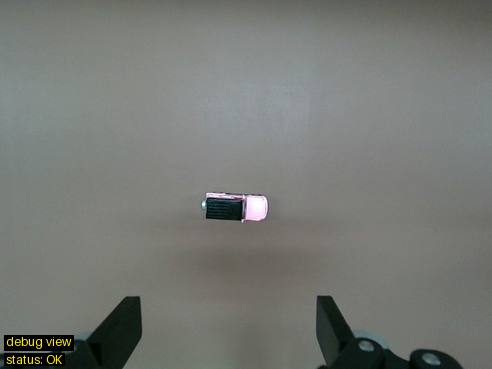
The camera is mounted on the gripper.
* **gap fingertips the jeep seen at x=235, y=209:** 42.0 cm
